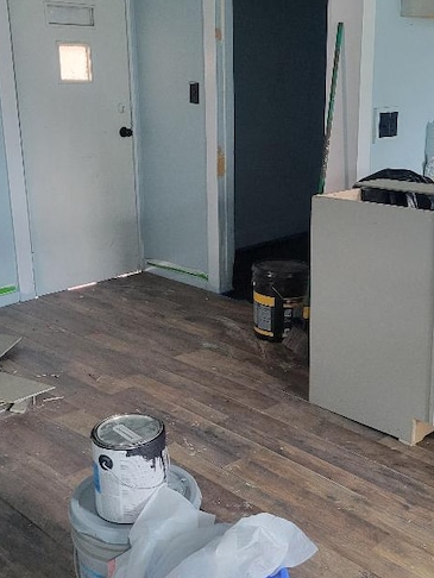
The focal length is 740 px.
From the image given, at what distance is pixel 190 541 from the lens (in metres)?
1.60

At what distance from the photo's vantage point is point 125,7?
15.5ft

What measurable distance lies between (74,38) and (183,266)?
5.10 ft

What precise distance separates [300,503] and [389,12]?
2.36m

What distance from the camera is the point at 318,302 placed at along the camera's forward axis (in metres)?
2.98

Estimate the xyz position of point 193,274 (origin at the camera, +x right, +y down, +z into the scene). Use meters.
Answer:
(-0.15, -0.10, 4.82)

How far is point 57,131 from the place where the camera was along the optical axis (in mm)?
4553

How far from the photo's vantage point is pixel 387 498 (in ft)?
8.01

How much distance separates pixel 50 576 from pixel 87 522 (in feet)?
1.68

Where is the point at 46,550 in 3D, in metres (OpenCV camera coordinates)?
(-0.50, 0.77, 2.26)

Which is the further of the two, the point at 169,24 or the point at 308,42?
the point at 308,42

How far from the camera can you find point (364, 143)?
11.6 ft

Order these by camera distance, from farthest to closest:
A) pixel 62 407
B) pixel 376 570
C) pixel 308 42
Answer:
pixel 308 42, pixel 62 407, pixel 376 570

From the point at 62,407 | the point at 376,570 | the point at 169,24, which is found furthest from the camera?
the point at 169,24

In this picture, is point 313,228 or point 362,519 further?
point 313,228

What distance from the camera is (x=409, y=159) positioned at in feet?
12.5

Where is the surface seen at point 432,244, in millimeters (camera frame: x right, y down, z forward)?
(754, -156, 2525)

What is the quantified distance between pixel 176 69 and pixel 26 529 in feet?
10.1

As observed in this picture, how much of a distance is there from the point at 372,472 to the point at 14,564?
47.5 inches

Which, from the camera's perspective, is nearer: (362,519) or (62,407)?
(362,519)

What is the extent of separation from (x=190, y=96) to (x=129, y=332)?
5.02 ft

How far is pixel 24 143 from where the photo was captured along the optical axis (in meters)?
4.44

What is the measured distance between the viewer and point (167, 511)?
1675mm
